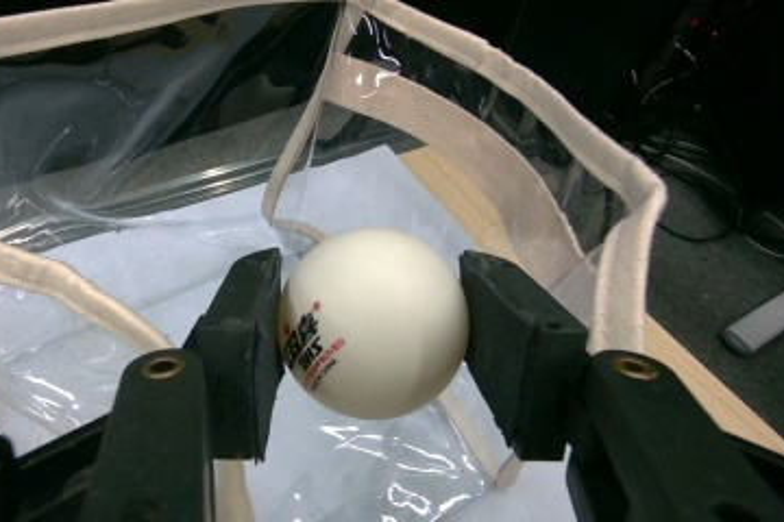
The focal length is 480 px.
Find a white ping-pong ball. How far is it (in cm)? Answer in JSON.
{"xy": [373, 307], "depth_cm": 7.9}
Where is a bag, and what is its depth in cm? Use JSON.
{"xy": [120, 142], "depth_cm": 21.3}
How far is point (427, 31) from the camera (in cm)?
21.5
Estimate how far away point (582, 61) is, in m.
1.320
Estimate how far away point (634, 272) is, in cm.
10.8
